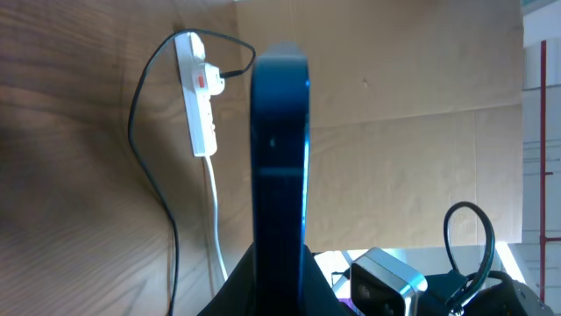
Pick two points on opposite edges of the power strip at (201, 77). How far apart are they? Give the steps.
Physical span: about 20.4 cm
Opposite edges: (194, 32), (214, 152)
Span in the image = sqrt((214 - 194)^2 + (152 - 32)^2) = 122 px
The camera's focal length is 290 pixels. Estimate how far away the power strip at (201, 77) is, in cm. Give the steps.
Distance from the camera = focal length * physical span / span in the image = 290 * 20.4 / 122 = 48.5 cm
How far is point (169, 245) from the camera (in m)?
0.392
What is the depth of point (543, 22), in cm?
194.8
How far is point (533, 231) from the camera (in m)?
3.213
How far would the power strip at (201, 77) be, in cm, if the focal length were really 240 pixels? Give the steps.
Distance from the camera = focal length * physical span / span in the image = 240 * 20.4 / 122 = 40.1 cm
